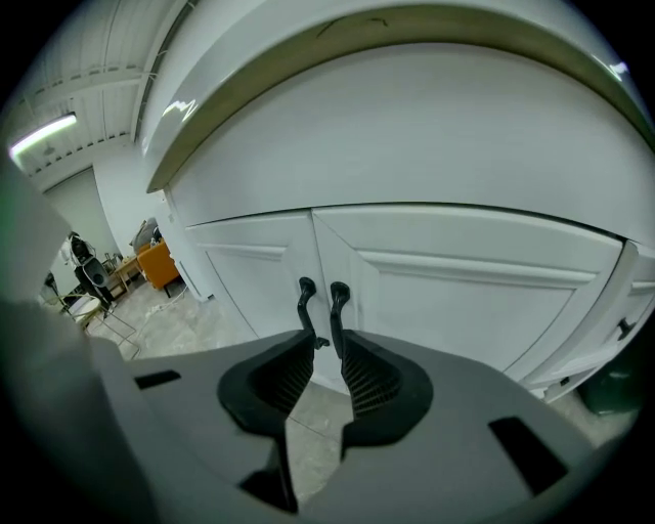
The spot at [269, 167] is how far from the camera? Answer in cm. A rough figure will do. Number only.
10
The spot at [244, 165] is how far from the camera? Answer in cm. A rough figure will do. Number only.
11
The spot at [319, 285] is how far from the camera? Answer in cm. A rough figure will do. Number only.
15
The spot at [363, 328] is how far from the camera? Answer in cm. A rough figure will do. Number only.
15
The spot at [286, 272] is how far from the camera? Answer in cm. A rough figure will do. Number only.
16
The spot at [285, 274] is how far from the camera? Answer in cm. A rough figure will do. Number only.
17
